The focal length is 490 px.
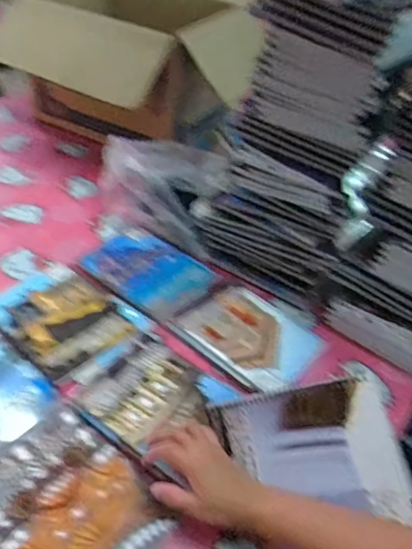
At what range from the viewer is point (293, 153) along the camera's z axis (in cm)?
71.4

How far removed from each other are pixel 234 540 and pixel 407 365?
371mm

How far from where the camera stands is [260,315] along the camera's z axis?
2.591 feet

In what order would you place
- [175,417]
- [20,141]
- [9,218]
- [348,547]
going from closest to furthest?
[348,547]
[175,417]
[9,218]
[20,141]

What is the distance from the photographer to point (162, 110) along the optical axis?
107.9 cm

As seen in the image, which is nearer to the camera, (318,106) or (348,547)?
(348,547)

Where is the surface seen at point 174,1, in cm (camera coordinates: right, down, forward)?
(-8.0, -68.8, 118.4)

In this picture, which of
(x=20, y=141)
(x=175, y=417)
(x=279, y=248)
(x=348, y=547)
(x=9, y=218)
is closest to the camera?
(x=348, y=547)

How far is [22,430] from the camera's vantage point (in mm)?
586

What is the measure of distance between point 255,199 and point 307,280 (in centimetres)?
15.7

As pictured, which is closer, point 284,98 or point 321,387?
point 321,387

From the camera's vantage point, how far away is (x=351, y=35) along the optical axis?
0.559 meters

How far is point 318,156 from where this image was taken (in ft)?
2.304

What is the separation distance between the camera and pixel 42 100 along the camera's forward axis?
1191 millimetres

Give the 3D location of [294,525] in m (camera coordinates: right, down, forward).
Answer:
(0.084, 0.241, 0.491)

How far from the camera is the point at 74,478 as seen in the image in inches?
21.97

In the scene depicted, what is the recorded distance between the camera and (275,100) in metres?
0.670

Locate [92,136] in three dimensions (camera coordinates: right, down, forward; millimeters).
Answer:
(-270, -329, 1130)

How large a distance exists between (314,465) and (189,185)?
0.583 m

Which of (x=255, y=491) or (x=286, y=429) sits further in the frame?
(x=286, y=429)

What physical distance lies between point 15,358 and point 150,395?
7.52 inches

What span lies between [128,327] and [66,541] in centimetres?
29.6

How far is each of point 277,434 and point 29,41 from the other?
983mm
